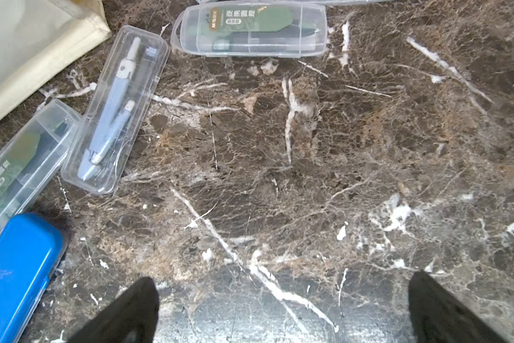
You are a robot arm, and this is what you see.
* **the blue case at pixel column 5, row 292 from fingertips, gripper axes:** Left by 222 millimetres, down by 104 millimetres, forward by 69 millimetres
